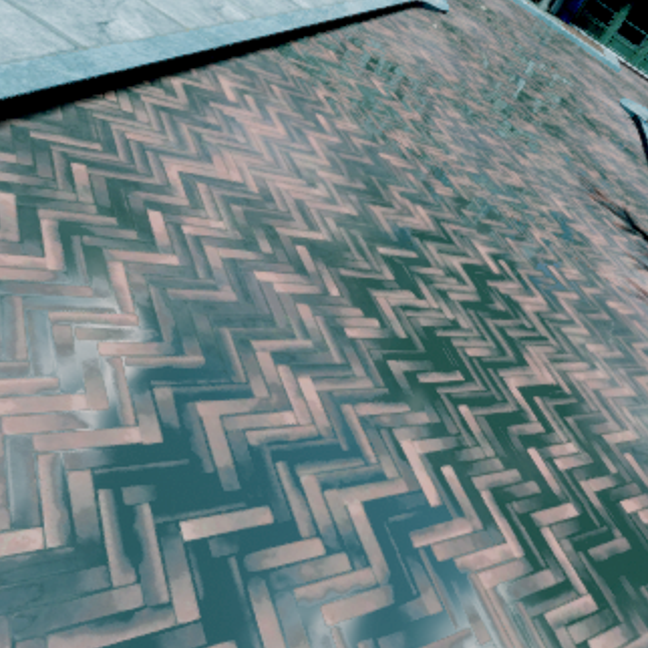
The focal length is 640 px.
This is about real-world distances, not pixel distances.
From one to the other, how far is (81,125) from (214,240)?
109 centimetres

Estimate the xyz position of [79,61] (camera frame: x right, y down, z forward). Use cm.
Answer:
(-147, -164, 418)

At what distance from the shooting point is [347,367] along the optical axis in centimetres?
344

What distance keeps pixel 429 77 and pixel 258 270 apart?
5774 mm

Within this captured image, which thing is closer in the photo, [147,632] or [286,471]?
[147,632]

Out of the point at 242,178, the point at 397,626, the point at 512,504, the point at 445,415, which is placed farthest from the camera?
the point at 242,178

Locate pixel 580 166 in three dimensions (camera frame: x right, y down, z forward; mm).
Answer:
(3717, -2277, 8682)

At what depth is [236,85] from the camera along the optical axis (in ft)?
17.5

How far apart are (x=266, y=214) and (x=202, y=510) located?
2122 mm

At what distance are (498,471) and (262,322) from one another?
145 centimetres

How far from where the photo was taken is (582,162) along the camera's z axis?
8.91m

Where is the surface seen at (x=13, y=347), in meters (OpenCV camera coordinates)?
(-1.16, 0.08, 2.72)

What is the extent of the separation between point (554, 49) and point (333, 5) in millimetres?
11044

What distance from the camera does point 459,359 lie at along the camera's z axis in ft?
12.9

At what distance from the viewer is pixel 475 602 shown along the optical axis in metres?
2.73

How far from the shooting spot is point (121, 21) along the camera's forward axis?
4.89 meters

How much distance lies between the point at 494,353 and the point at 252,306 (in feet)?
5.44

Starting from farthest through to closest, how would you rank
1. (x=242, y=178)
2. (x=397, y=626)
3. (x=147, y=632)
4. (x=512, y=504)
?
(x=242, y=178) > (x=512, y=504) > (x=397, y=626) > (x=147, y=632)

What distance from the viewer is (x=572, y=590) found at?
9.80ft

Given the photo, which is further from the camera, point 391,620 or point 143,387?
point 143,387

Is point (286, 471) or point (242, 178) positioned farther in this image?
point (242, 178)

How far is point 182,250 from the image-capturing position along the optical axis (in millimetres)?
3553

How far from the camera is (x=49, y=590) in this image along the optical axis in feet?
7.12
